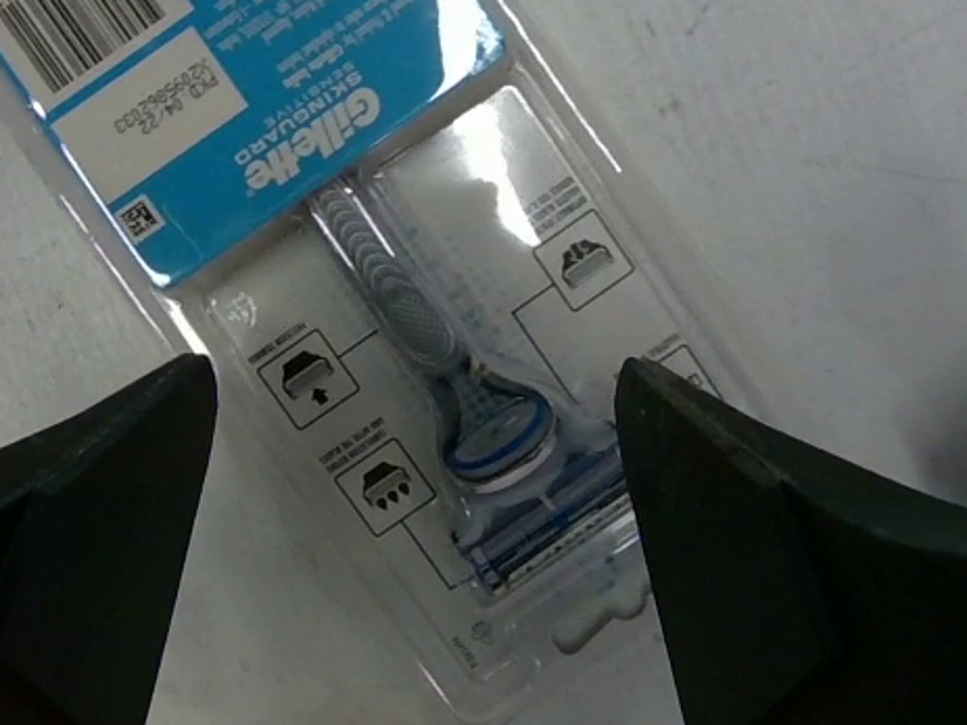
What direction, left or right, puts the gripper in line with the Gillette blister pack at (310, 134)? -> Left
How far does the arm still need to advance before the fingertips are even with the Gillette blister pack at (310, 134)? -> Approximately 33 millimetres
